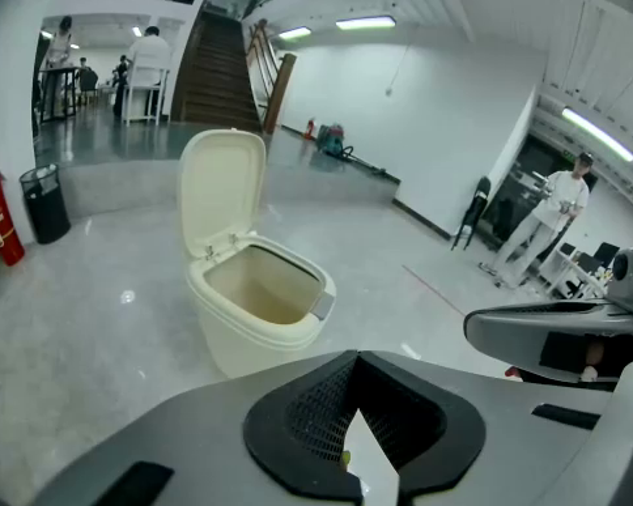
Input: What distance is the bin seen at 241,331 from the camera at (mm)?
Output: 307 mm
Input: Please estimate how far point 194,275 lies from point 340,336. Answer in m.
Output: 0.598 m
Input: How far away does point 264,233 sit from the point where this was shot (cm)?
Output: 118.8 cm
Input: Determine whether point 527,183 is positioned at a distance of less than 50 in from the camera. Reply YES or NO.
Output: NO
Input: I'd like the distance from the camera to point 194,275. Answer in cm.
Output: 33.7 cm
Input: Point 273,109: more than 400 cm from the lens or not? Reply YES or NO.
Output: NO
